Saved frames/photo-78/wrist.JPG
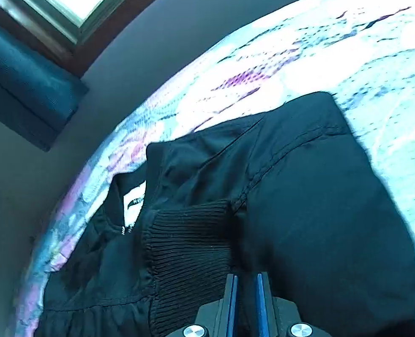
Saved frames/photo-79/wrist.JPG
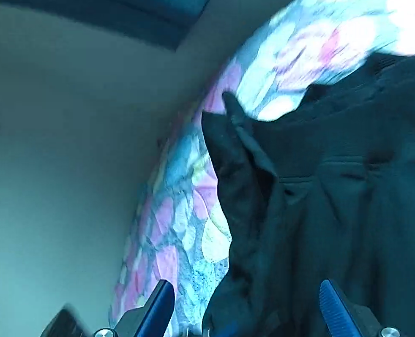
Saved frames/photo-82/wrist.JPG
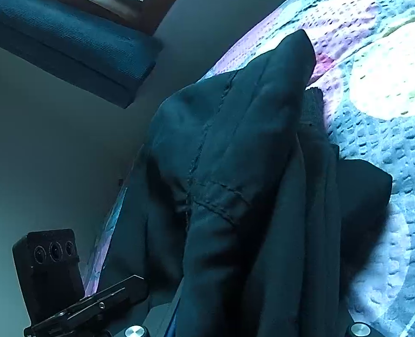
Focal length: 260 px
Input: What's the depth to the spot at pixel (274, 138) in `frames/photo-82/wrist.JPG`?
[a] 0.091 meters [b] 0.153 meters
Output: [a]
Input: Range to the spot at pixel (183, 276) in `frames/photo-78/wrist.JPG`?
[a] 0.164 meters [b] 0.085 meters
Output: [a]
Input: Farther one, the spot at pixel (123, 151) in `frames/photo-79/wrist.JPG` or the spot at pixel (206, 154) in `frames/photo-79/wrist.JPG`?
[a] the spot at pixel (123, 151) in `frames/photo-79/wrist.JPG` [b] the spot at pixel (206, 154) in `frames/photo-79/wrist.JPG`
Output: [a]
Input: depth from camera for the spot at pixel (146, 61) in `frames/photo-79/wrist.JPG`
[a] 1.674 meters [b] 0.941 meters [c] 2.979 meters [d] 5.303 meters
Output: [b]
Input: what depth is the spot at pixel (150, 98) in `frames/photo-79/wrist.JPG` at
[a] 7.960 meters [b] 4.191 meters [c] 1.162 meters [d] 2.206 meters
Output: [c]
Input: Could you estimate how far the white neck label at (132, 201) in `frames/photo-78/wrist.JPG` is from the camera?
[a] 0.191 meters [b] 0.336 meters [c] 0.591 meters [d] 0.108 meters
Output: [b]
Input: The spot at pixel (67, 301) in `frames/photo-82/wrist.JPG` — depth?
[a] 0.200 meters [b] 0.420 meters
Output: [a]
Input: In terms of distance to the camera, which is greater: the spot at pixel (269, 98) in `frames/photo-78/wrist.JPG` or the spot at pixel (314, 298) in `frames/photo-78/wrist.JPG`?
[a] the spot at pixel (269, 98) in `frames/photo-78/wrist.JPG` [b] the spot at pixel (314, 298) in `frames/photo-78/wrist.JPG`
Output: [a]
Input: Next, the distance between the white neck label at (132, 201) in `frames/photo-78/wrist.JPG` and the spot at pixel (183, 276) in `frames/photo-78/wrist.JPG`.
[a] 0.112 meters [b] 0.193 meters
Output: [b]
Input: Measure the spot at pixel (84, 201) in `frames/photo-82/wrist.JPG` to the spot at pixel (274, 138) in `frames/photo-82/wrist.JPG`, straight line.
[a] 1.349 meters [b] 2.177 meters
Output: [a]
